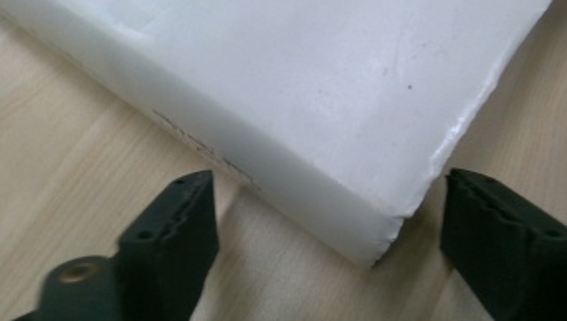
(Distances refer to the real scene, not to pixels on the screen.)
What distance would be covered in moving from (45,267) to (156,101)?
0.062 metres

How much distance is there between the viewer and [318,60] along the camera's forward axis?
0.090 meters

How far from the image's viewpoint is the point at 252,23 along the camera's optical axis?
8.5 centimetres

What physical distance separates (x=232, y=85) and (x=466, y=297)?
0.278 feet

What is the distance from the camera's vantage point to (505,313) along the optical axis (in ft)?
0.224

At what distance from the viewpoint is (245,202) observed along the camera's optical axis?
114 mm

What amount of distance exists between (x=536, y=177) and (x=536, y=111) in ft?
0.082

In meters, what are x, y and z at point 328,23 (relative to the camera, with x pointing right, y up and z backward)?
(0.012, 0.036, -0.096)

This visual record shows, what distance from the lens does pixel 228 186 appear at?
11.6 cm

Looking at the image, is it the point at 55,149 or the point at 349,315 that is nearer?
the point at 349,315

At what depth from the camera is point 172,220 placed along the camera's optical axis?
0.071 metres

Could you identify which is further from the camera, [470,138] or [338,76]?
[470,138]

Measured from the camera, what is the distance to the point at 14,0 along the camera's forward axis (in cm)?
11.1

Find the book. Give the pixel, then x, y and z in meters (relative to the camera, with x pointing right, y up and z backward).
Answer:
(291, 78), at (0.002, 0.018, -0.079)

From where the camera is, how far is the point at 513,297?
2.61 inches

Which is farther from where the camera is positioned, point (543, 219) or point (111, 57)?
point (111, 57)

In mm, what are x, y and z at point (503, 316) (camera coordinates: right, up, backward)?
(44, -31, -69)

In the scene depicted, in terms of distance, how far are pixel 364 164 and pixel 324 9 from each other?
4.5 cm
